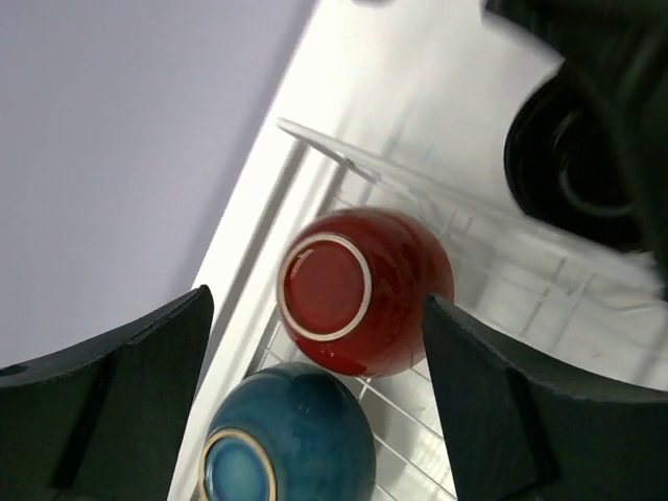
how much do we shift the wrist sideways to center the fingers on the dish rack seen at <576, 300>
Answer:
16.2 cm right.
how much do we shift the wrist sideways to center the fingers on the red-outside bowl seen at <358, 273>
Answer:
1.9 cm right.
how much do we shift the wrist sideways to center the fingers on the blue-glazed bowl seen at <290, 438>
Answer:
1.8 cm left.
